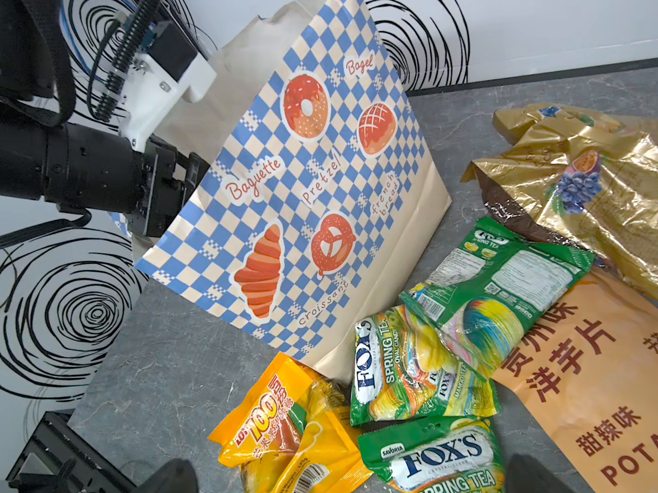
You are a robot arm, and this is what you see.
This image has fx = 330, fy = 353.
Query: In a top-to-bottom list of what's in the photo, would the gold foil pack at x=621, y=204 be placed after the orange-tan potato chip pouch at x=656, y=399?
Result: no
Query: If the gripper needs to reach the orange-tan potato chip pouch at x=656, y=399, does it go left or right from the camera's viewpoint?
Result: right
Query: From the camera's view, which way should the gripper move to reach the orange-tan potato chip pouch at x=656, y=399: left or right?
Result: right
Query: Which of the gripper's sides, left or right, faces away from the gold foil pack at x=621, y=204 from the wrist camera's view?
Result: left
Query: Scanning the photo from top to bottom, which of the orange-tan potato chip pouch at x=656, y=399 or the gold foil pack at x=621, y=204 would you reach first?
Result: the gold foil pack
